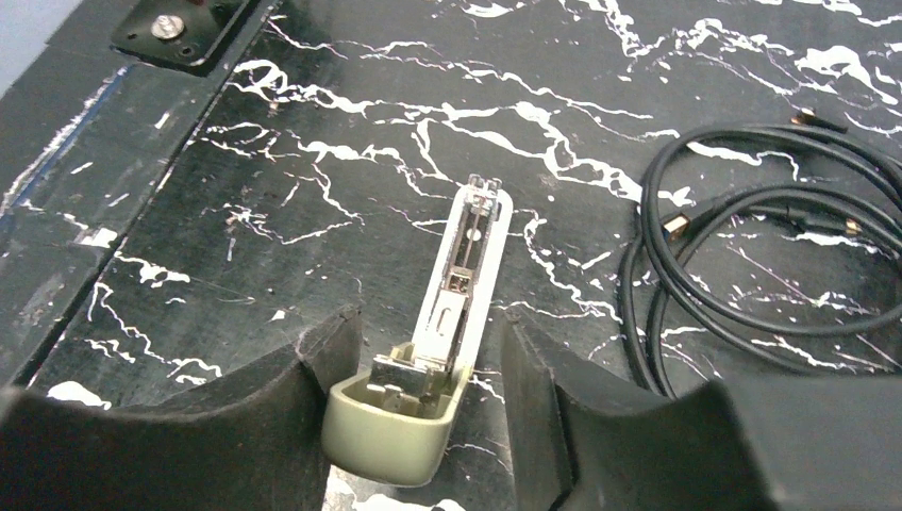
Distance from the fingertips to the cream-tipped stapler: 5.6 centimetres.
